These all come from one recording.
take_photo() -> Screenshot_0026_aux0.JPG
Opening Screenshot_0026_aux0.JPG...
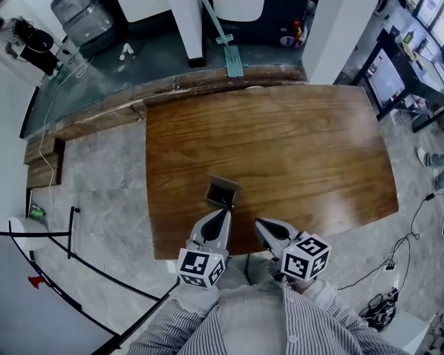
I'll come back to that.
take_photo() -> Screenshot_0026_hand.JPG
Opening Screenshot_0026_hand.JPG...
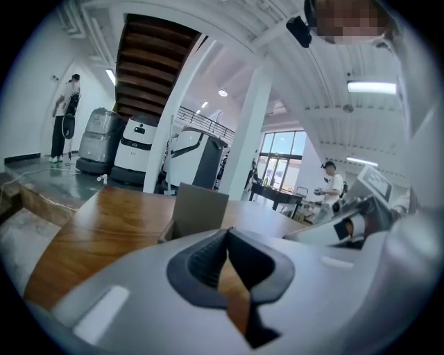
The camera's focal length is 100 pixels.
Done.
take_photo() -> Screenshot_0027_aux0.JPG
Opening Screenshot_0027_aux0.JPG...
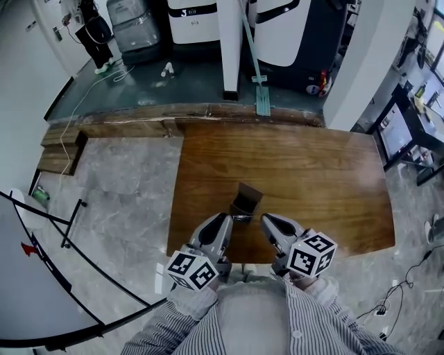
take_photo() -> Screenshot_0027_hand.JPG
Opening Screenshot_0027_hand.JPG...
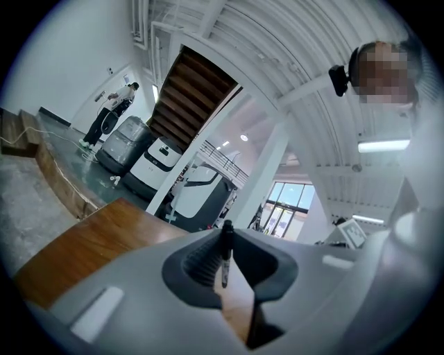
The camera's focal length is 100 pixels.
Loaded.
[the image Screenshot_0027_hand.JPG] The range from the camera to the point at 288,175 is 6.71 metres.
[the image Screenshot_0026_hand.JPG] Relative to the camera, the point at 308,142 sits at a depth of 4.88 metres.
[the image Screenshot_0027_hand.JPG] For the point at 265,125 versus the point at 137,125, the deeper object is the point at 265,125.
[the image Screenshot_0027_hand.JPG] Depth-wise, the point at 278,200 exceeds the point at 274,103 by 5.74 metres.
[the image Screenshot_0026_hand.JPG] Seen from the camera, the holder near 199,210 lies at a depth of 0.17 metres.
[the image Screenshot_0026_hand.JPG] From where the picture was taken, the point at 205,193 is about 0.17 metres away.
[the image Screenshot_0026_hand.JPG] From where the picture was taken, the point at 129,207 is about 0.27 metres away.
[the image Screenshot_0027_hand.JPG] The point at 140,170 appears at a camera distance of 1.41 metres.
